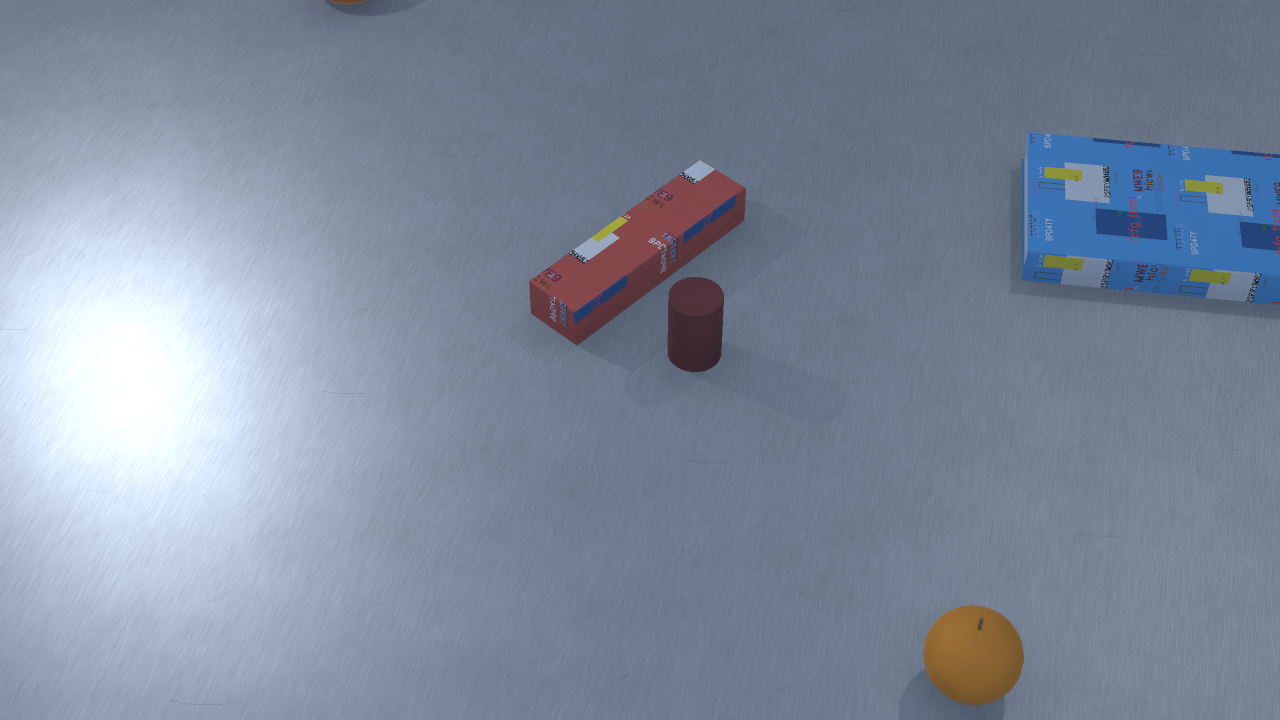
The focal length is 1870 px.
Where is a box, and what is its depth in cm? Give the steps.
Position in the image: (637, 252)
Edges: (615, 220), (660, 281)
Span in pixels = √((660 − 615)² + (281 − 220)²) = 76 px
Actual span ≈ 5.7 cm
Depth = focal length × actual span ÷ span in pixels = 1870 × 5.7 ÷ 76 = 140.2 cm
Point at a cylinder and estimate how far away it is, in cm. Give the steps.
Position in the image: (695, 324)
Edges: (694, 371), (696, 277)
Span in pixels = √((696 − 694)² + (371 − 277)²) = 94 px
Actual span ≈ 6.8 cm
Depth = focal length × actual span ÷ span in pixels = 1870 × 6.8 ÷ 94 = 135.3 cm
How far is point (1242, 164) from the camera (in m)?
1.45
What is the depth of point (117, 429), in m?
1.30
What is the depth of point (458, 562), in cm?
122.7
